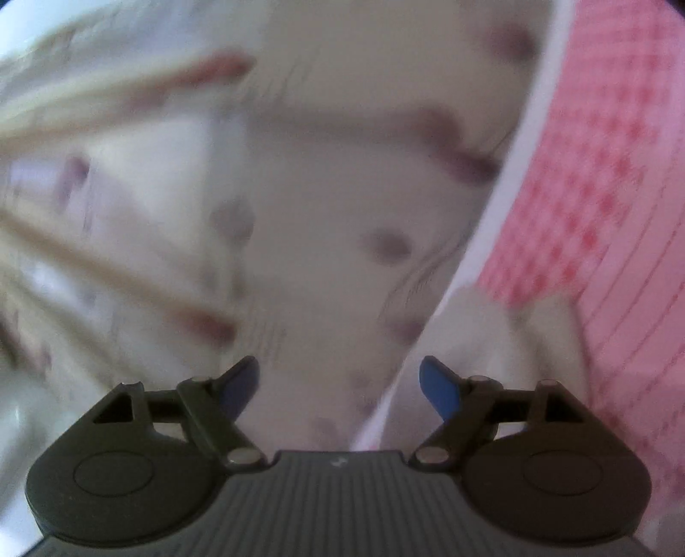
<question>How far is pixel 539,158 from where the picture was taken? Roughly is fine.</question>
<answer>23 cm.</answer>
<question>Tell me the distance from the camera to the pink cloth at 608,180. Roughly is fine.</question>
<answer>13 cm.</answer>
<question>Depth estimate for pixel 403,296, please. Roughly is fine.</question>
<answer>47 cm.</answer>
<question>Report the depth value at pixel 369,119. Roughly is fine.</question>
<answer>30 cm.</answer>
